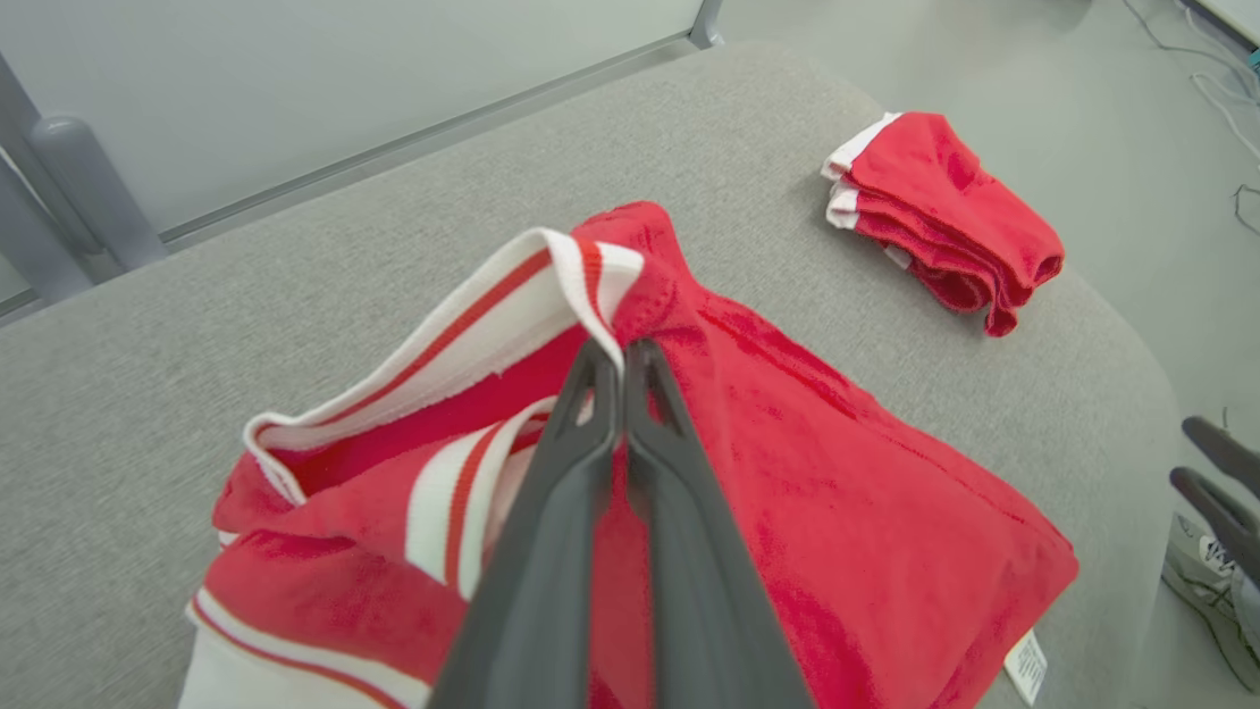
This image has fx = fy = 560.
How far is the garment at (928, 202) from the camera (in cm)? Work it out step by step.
True size: about 14.8 cm
Opposite edges: (850, 139), (1034, 289)
Size in the image = sqrt((1034 - 850)^2 + (289 - 139)^2) = 237 px
Depth = focal length * true size / size in the image = 560 * 14.8 / 237 = 35.0 cm
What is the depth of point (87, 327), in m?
0.235
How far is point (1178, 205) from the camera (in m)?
1.546
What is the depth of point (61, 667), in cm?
16.6
